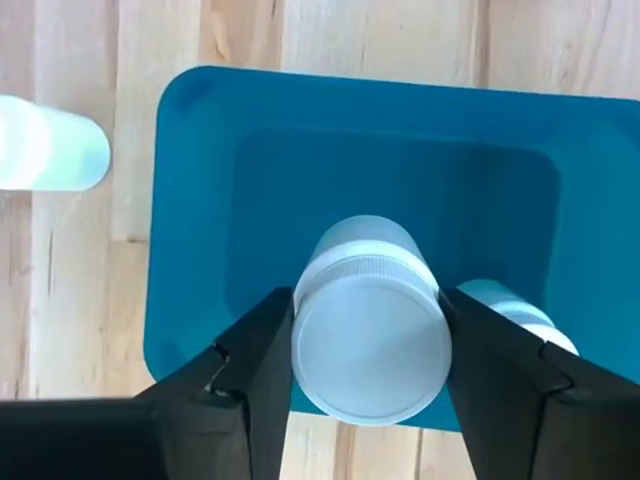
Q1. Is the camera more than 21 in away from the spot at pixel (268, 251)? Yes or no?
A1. No

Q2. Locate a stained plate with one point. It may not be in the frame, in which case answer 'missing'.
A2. missing

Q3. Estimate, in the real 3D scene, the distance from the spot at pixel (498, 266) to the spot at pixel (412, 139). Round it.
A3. 3 in

